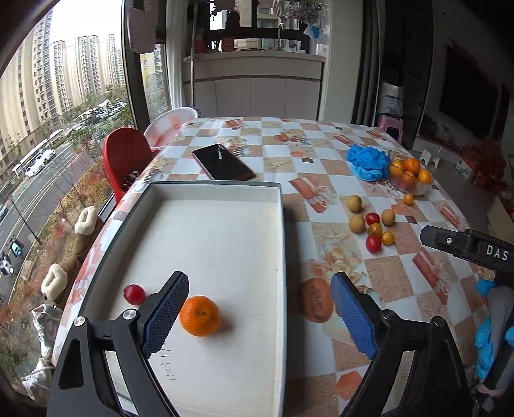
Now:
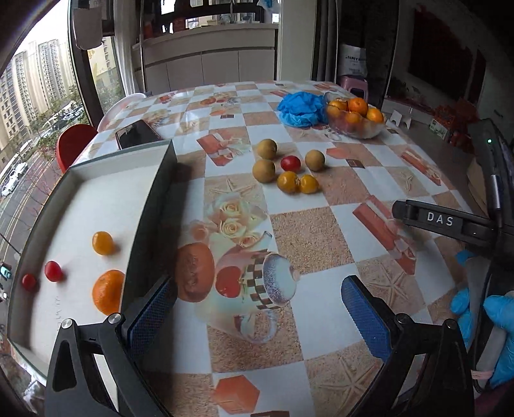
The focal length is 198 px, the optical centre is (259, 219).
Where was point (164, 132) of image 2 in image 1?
[250, 165]
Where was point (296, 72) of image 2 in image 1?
[338, 107]
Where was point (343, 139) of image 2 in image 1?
[401, 195]
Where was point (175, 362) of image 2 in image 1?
[308, 369]
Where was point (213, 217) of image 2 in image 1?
[325, 258]
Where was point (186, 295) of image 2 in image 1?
[315, 317]
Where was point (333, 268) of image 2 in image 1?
[403, 298]
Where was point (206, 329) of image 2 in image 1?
[331, 342]
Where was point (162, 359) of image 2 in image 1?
[297, 368]
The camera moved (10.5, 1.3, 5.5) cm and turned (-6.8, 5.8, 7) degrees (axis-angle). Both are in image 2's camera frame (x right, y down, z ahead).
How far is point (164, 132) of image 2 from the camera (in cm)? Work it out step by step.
Match in image 1: (250, 165)
Lens distortion: too large to triangulate
Depth ~ 31.4 cm
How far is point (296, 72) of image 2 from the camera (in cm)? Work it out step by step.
Match in image 1: (338, 107)
Lens distortion: too large to triangulate
Depth ~ 121.0 cm
